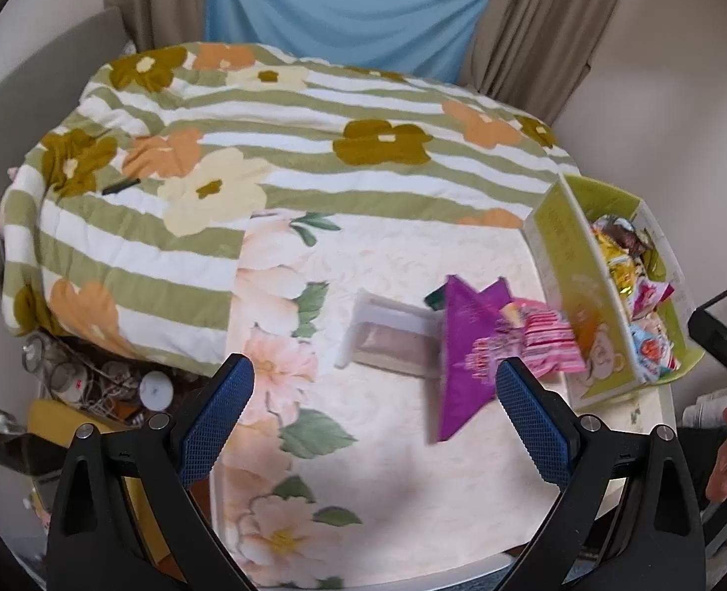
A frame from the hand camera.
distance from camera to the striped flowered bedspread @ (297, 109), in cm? roughly 74.2 centimetres
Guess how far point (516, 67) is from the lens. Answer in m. roughly 1.003 metres
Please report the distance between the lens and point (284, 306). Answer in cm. roughly 31.7 centimetres
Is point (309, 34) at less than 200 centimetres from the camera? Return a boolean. true
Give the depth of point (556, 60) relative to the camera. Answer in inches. roughly 35.4 inches
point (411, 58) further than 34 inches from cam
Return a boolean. true
